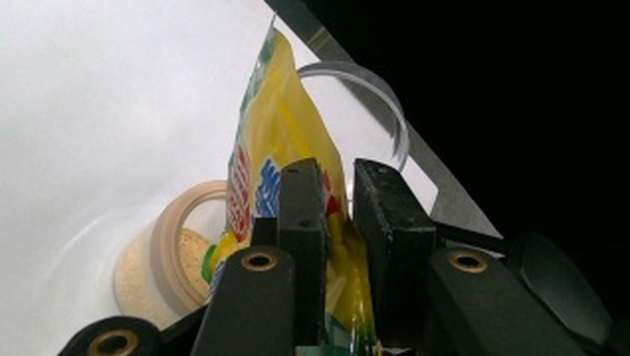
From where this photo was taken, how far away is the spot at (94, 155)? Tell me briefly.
Maybe 29.0cm.
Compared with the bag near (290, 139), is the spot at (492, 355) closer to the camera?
yes
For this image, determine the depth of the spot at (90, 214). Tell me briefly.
Approximately 27.4cm.
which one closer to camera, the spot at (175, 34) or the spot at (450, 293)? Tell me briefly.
That's the spot at (450, 293).
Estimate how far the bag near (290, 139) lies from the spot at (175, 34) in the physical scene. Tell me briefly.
Looks like 29.6cm.
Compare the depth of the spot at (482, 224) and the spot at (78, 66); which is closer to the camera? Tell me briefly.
The spot at (78, 66), by the look of it.
